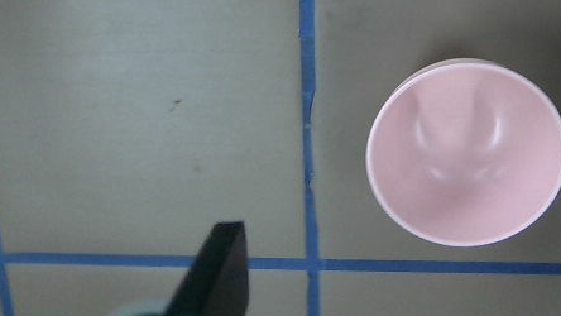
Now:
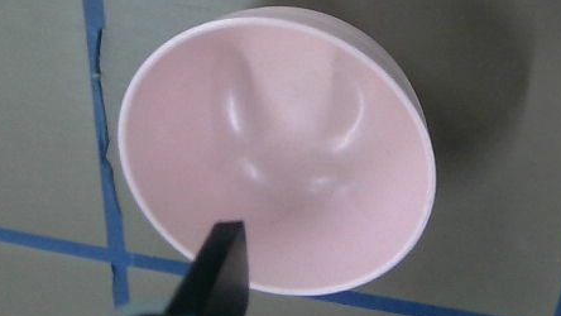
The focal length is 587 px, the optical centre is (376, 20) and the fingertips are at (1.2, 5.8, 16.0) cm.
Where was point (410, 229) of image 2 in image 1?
[551, 187]
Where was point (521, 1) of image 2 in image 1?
out of view
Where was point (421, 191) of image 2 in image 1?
[557, 159]
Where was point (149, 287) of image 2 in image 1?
[334, 285]
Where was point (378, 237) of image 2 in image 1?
[528, 198]
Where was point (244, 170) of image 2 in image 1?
[428, 171]
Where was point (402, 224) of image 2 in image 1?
[545, 185]
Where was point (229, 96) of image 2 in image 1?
[417, 125]
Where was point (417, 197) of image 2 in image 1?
[555, 165]
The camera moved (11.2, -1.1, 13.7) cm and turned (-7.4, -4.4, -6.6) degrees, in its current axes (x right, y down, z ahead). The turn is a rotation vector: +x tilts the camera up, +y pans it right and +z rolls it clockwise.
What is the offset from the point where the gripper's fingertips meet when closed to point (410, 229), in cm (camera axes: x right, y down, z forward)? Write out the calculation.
Same point in image 1: (551, 187)
Lens distortion: small
Without the rotation = (551, 187) rotated by (7.4, 4.4, 6.6) degrees = (579, 132)
Disparity in x = 579 - 410 = 169 px
Pixels from centre = 579 - 376 = 203 px
Depth = (focal length · move right - pixels from centre · move ahead) / disparity = (587 · 11.2 - 203 · 13.7) / 169 = (6574.4 - 2781.1) / 169 = 3793.3 / 169 = 22.4 cm
Right of the camera = (x - centre x) · depth / focal length = (410 - 376) · 22.4 / 587 = 1.3 cm
Down from the camera = (y - centre y) · depth / focal length = (229 - 20) · 22.4 / 587 = 8.0 cm
Offset = (right, down, depth) - fingertips = (1.3, 8.0, 22.4) - (1.2, 5.8, 16.0) = (0.1, 2.2, 6.4) cm
Between the fingers? no
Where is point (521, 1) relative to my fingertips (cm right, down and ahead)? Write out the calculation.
Same point in image 1: out of view, so can't triangulate
Estimated depth ≈ 23.8 cm
Right of the camera = (x - centre x) · depth / focal length = (521 - 376) · 23.8 / 587 = 5.9 cm
Down from the camera = (y - centre y) · depth / focal length = (1 - 20) · 23.8 / 587 = -0.8 cm
Offset = (right, down, depth) - fingertips = (5.9, -0.8, 23.8) - (1.2, 5.8, 16.0) = (4.7, -6.6, 7.8) cm
Between the fingers? no
